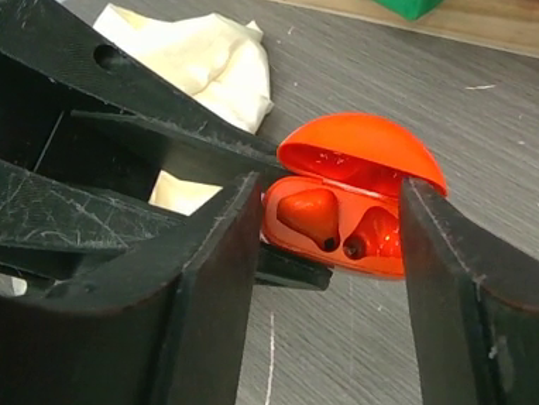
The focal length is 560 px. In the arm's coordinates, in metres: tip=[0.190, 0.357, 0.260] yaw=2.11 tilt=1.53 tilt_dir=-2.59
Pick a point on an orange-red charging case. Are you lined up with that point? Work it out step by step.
Orange-red charging case: at (330, 213)
Spot straight below the gripper: (383, 391)
Error right in the image ≈ 0.000 m
Error up in the image ≈ -0.006 m, ignoring height (the point only appears above the landing spot because of the viewpoint)
Image right, in the arm's axes = (cos(yaw), sin(yaw)) = (cos(2.11), sin(2.11)) = (-0.513, 0.858)
Image up, in the arm's axes = (-sin(yaw), cos(yaw)) = (-0.858, -0.513)
Move = error right · image right + error up · image up = 0.000 · (-0.513, 0.858) + (-0.006) · (-0.858, -0.513) = (0.005, 0.003) m
Goal = tip + move = (0.190, 0.357) + (0.005, 0.003) = (0.195, 0.360) m
Length of the move = √(0.005² + 0.003²) = 0.006 m
Lined up (within 0.02 m)? 0.006 < 0.02, so yes
